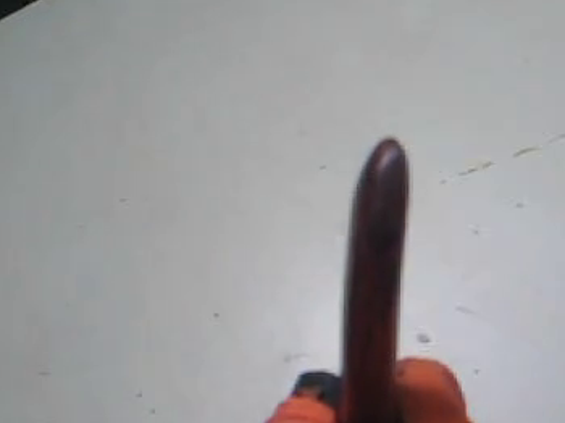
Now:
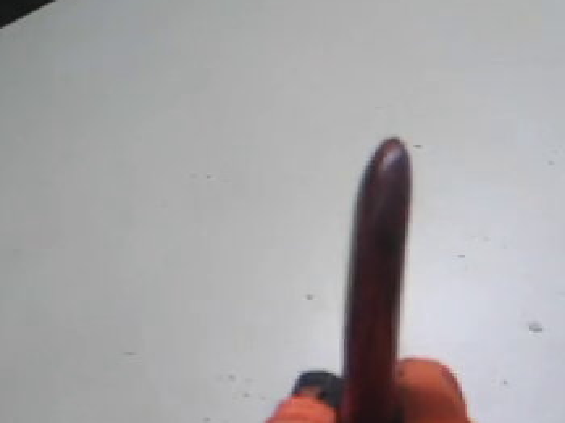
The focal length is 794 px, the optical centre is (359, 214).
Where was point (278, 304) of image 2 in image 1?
[191, 323]
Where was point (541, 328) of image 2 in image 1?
[429, 339]
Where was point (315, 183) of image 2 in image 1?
[230, 206]
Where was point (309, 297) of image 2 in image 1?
[220, 315]
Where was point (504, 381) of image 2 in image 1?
hidden
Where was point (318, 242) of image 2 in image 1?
[231, 263]
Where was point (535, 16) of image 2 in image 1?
[436, 43]
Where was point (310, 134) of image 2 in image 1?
[227, 159]
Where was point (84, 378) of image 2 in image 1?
[6, 401]
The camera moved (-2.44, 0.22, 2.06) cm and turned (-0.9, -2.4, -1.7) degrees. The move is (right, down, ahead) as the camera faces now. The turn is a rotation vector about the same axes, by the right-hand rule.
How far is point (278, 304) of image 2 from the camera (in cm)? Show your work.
In image 1: (191, 323)
Lens distortion: small
Without the rotation = (191, 323) rotated by (0.9, 2.4, 1.7) degrees = (223, 305)
Disparity in x = 223 - 278 = -55 px
Pixels from centre = 223 - 359 = -136 px
Depth = (focal length * move right - pixels from centre * move ahead) / disparity = (794 * (-2.44) - (-136) * 2.06) / (-55) = (-1937.36 - (-280.16)) / (-55) = -1657.2 / (-55) = 30.1 cm
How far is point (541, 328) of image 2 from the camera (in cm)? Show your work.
In image 1: (429, 339)
Lens distortion: small
Without the rotation = (429, 339) rotated by (0.9, 2.4, 1.7) degrees = (459, 329)
Disparity in x = 459 - 541 = -82 px
Pixels from centre = 459 - 359 = 100 px
Depth = (focal length * move right - pixels from centre * move ahead) / disparity = (794 * (-2.44) - 100 * 2.06) / (-82) = (-1937.36 - 206) / (-82) = -2143.36 / (-82) = 26.1 cm
